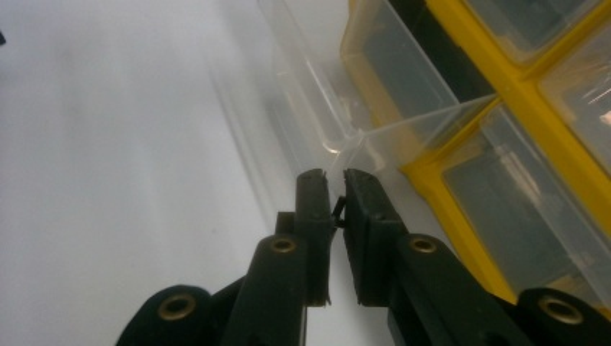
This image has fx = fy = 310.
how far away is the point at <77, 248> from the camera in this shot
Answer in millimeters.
202 mm
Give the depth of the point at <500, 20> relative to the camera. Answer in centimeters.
16.9 cm
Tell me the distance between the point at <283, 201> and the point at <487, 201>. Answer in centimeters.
14.5 cm
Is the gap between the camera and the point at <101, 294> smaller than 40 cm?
yes
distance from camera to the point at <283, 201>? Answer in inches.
9.4 in
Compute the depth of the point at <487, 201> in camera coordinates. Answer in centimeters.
21.5 cm
